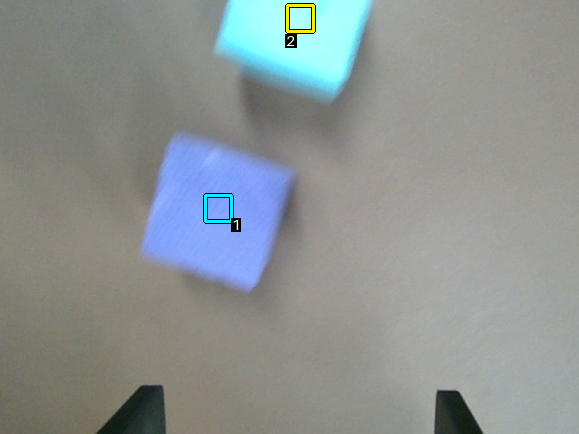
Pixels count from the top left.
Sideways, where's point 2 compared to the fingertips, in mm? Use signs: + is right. -3
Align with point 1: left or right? left
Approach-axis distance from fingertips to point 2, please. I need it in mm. 54
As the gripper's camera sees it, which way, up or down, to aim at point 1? up
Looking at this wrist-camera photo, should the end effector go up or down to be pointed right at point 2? up
